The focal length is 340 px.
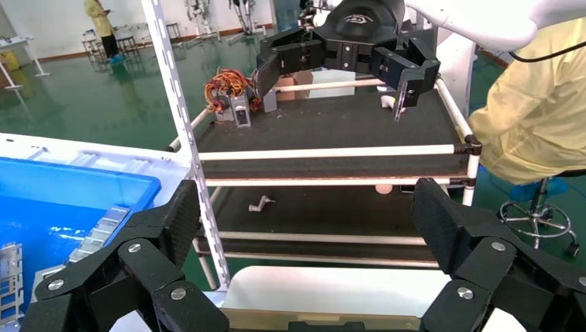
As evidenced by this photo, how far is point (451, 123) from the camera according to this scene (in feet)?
4.023

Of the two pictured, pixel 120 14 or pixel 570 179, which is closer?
pixel 570 179

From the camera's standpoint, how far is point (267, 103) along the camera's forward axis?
1.641m

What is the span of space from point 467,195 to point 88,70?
19.220ft

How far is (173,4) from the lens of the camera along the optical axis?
5.964m

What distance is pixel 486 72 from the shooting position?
152.10 inches

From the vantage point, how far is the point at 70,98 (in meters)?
4.329

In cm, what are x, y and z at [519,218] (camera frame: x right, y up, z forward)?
(118.6, -27.5, 177.2)

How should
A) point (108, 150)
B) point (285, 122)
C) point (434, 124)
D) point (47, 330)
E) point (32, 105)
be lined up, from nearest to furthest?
point (47, 330), point (108, 150), point (434, 124), point (285, 122), point (32, 105)

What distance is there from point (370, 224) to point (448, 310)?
138.9cm

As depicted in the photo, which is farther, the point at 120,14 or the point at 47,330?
the point at 120,14

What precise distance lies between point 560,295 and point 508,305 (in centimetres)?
1.5

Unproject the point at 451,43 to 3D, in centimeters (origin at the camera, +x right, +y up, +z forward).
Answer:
(79.5, 61.3, 171.1)

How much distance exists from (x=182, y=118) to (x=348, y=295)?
500mm

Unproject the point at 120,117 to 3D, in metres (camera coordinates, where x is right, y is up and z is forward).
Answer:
(-2.015, 0.566, 3.893)

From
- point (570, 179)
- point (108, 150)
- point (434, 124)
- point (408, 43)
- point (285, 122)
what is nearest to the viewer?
point (408, 43)

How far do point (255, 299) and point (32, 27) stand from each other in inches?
277.53

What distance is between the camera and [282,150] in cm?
116.3

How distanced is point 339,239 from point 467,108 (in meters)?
1.123

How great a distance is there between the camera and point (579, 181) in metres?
2.126

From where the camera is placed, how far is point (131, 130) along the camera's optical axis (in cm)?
362.8

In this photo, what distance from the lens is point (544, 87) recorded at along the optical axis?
3.459 ft

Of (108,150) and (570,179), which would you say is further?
(570,179)
